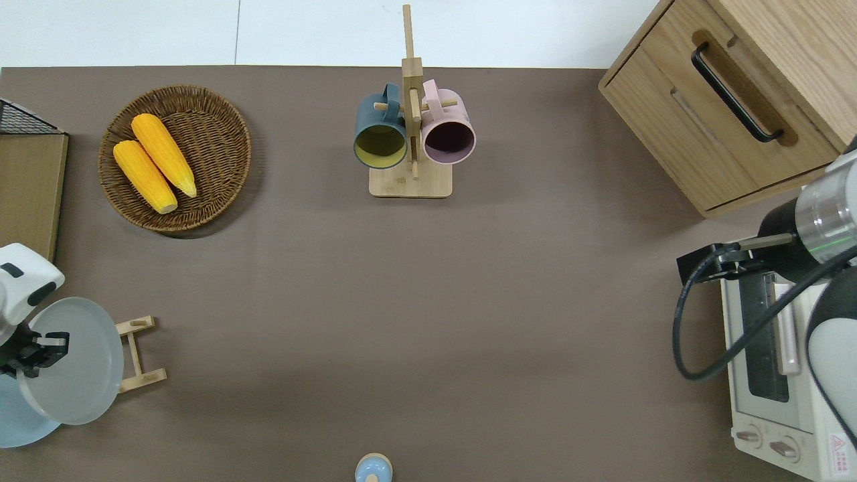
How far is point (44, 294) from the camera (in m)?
0.500
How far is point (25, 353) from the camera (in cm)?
54.5
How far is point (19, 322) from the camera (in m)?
0.479
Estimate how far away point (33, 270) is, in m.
0.494
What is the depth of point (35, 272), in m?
0.494
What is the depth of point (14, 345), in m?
0.504
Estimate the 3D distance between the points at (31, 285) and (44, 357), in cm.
14.9
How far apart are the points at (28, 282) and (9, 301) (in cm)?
2.9
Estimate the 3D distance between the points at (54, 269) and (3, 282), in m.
0.047
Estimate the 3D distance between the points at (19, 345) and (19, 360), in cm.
5.4
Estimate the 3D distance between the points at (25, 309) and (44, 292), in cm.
2.4
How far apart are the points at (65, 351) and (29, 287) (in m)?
0.126
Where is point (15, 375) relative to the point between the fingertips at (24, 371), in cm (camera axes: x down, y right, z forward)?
0.2, -0.2, -1.2
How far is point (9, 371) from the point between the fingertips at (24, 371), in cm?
3.2
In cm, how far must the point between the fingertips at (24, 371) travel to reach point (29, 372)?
3.3
